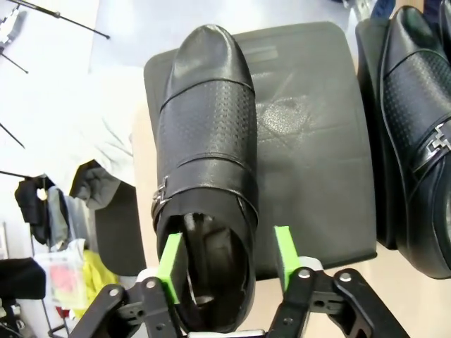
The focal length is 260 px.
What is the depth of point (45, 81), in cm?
162.1
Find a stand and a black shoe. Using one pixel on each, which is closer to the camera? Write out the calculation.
Stand: at (55, 14), depth ≈ 112.5 cm
Black shoe: at (207, 197), depth ≈ 14.8 cm
Comparison: 14.8 < 112.5
Closer to the camera: black shoe
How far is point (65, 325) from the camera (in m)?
1.189
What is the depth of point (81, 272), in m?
1.131
